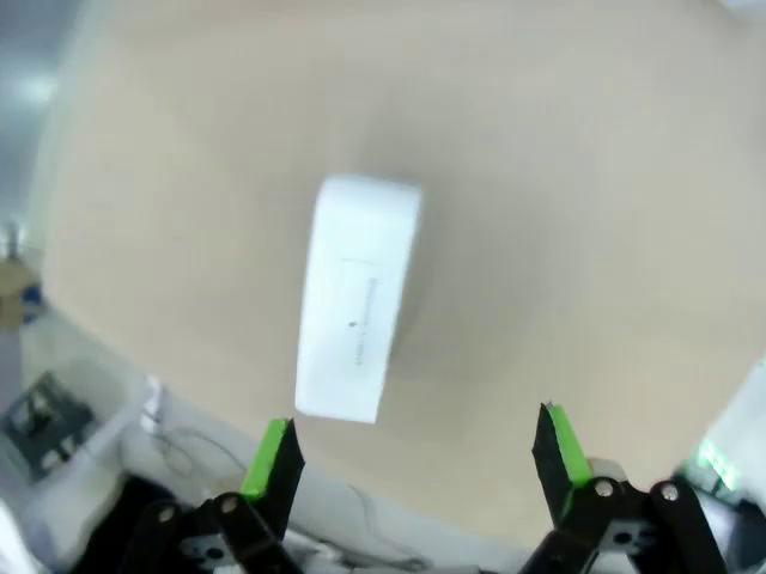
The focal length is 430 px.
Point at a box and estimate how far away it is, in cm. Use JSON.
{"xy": [359, 298], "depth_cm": 21.5}
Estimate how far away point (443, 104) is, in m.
0.25
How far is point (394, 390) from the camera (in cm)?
31.4
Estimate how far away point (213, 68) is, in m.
0.26
